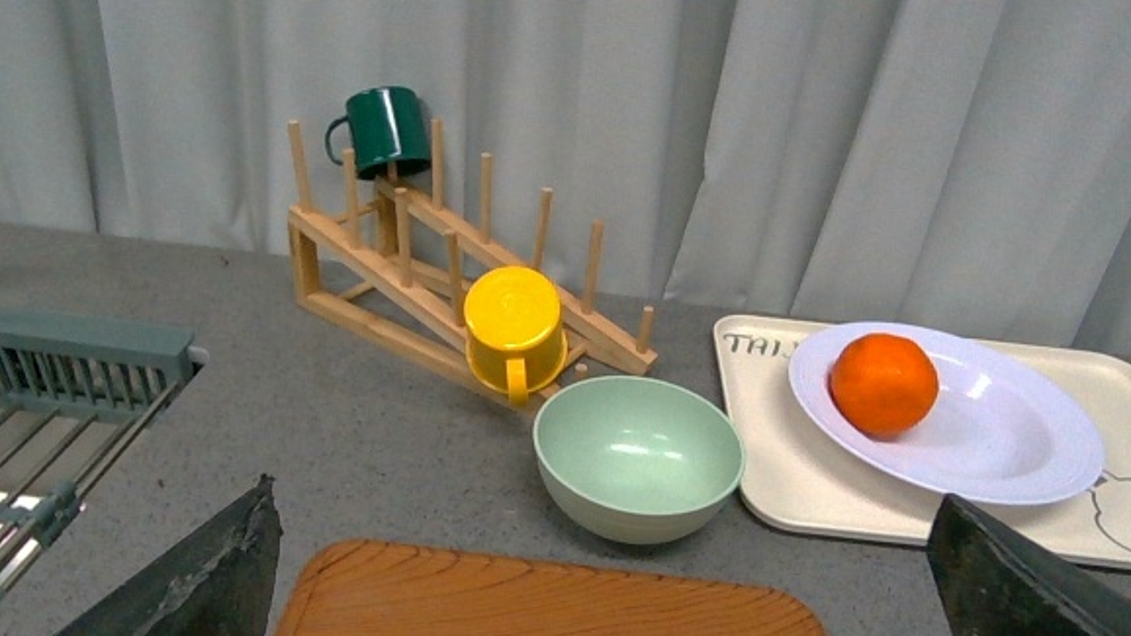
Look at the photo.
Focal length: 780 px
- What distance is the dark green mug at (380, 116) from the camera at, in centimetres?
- 66 cm.
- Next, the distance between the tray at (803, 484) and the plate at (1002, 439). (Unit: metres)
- 0.20 m.
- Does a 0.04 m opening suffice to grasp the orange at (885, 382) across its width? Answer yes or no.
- No.
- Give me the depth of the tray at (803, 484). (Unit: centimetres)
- 56 cm.
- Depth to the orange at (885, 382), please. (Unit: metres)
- 0.57 m.
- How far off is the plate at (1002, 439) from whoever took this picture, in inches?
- 25 in.
